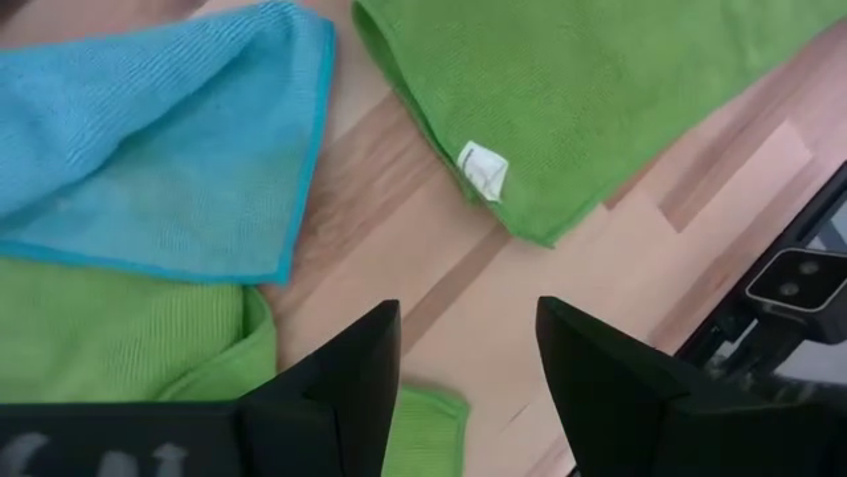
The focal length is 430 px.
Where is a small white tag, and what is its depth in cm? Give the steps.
Location: (483, 166)
Opposite edges: (457, 159), (503, 182)
Apparent span = sqrt((503 - 457)^2 + (182 - 159)^2) = 51 px
Physical span ≈ 2.5 cm
Distance = focal length * physical span / apparent span = 430 * 2.5 / 51 = 21.1 cm
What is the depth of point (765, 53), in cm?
27.0
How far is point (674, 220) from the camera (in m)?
0.26
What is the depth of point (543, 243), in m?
0.24
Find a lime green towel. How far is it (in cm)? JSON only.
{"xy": [425, 455], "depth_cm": 22.5}
